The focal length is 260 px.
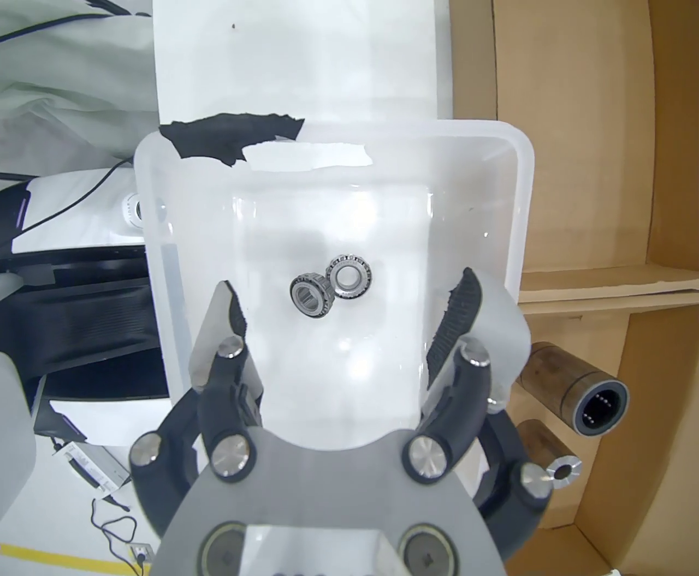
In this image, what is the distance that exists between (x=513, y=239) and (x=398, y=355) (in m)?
0.149

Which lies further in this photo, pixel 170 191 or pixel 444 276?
pixel 444 276

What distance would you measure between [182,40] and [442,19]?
207 millimetres

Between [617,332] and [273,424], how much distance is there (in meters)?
0.357

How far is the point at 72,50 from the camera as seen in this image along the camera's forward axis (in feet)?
0.953

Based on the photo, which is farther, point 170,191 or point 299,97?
point 299,97

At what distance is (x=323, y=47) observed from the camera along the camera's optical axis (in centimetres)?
19.8

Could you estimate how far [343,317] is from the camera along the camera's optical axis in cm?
23.7

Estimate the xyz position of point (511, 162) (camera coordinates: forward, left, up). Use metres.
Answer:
(0.127, -0.087, 0.058)

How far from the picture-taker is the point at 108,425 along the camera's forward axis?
0.515 meters

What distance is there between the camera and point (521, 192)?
12.7cm

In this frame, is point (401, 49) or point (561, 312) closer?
point (561, 312)

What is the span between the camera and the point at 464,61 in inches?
6.74

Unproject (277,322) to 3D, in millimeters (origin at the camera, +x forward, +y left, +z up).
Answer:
(239, 57, -41)

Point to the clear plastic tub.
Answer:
[521,180]

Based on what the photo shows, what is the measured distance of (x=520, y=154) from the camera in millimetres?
123

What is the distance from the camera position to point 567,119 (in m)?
0.202

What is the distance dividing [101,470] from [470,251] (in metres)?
1.287
